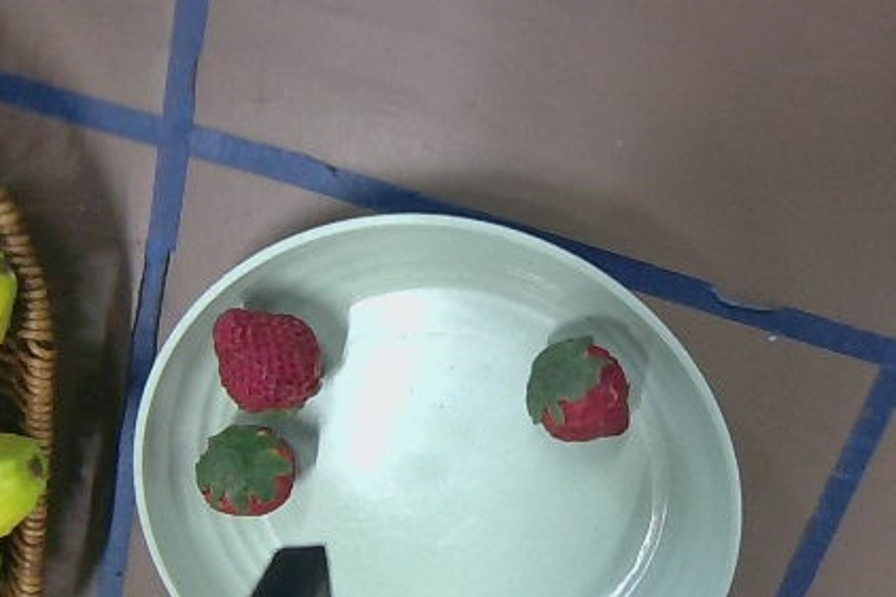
### What's the actual width across the strawberry near x=578, y=385?
1) 0.019 m 2) 0.051 m 3) 0.012 m 4) 0.032 m
4) 0.032 m

### How far off is the plate from whoever took this picture?
1) 0.156 m 2) 0.339 m 3) 0.740 m
2) 0.339 m

### Let me know the depth of the strawberry near x=578, y=385.
1) 0.147 m 2) 0.586 m 3) 0.294 m 4) 0.074 m
3) 0.294 m

